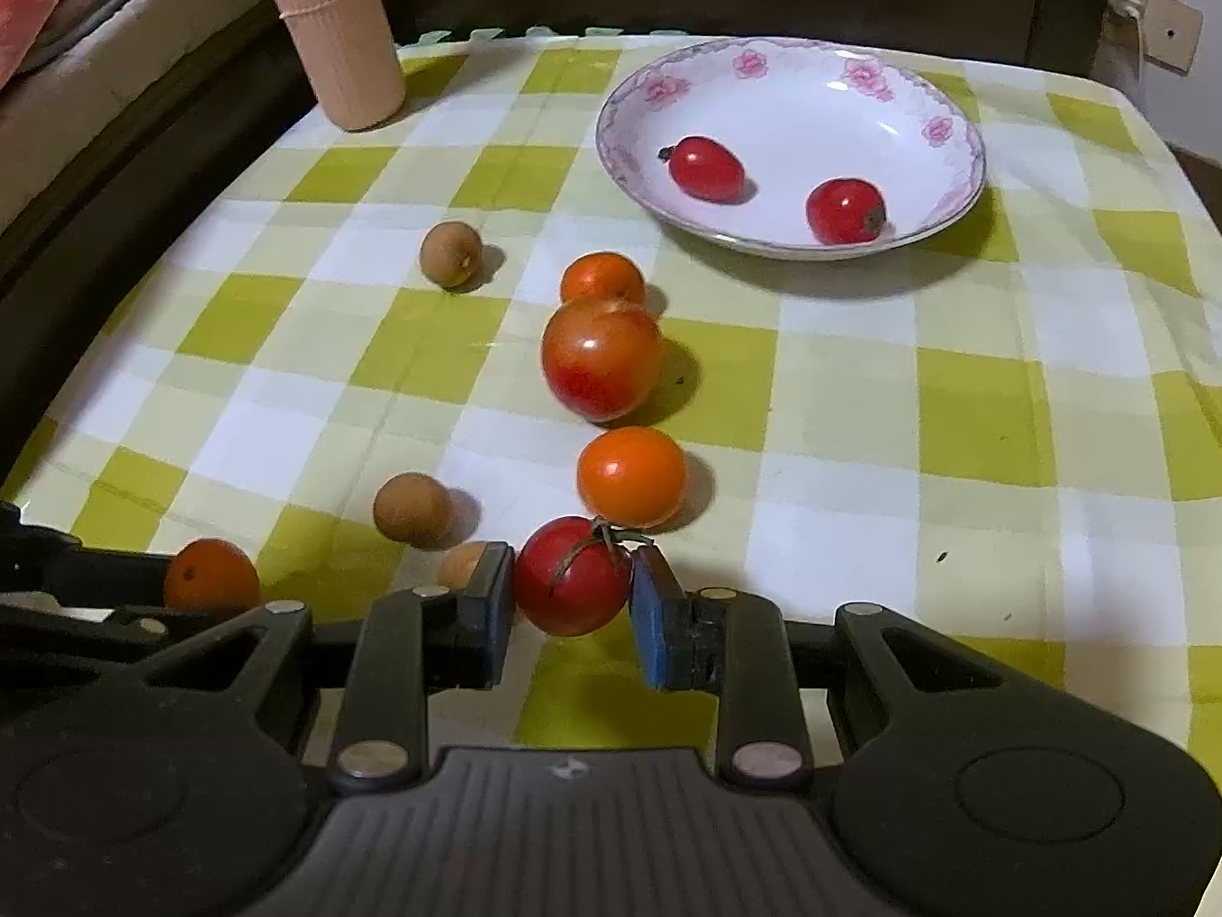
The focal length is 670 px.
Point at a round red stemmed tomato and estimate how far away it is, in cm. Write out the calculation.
Location: (570, 574)
Endpoints: (531, 536), (613, 618)
Size in the image = sqrt((613 - 531)^2 + (618 - 536)^2) = 116 px
Physical size ≈ 2.4 cm
Distance = focal length * physical size / size in the image = 670 * 2.4 / 116 = 13.9 cm
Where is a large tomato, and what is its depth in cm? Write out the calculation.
Location: (600, 346)
Endpoints: (541, 360), (662, 360)
Size in the image = 662 - 541 = 121 px
Physical size ≈ 4.1 cm
Distance = focal length * physical size / size in the image = 670 * 4.1 / 121 = 22.7 cm
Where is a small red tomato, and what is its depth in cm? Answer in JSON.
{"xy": [845, 208], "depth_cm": 24.0}
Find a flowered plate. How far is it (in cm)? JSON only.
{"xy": [805, 114], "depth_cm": 31.9}
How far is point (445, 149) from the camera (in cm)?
36.2
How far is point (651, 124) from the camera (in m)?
0.317
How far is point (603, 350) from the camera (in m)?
0.218
